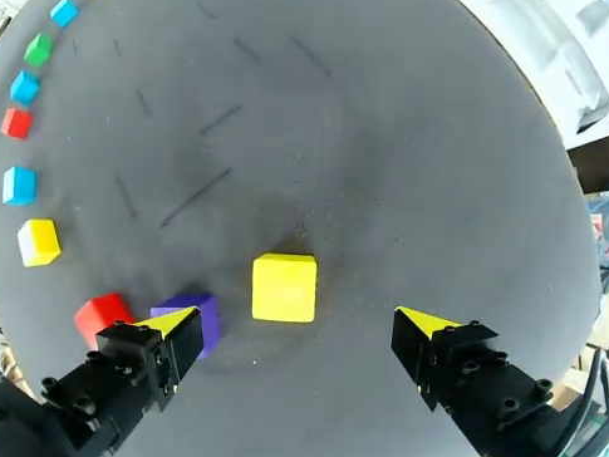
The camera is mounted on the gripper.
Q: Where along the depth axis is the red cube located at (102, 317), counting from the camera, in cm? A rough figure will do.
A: 13 cm.
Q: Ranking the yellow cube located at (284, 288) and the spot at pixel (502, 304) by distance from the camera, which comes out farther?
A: The farther one is the spot at pixel (502, 304).
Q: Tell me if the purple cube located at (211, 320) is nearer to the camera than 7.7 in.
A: Yes
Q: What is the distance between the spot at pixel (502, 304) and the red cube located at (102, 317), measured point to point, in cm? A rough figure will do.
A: Around 28 cm, point to point.
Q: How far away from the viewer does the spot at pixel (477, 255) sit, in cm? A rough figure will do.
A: 16 cm from the camera.
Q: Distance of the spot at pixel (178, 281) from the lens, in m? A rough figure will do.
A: Looks like 0.16 m.
